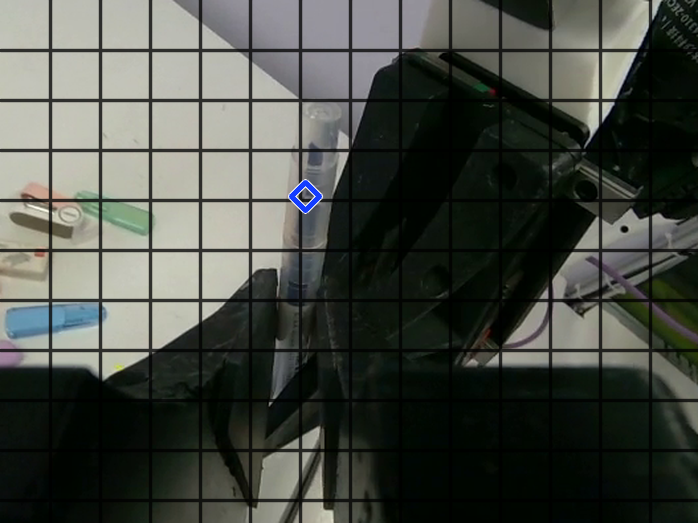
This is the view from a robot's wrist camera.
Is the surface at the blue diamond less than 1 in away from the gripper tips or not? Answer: Nope
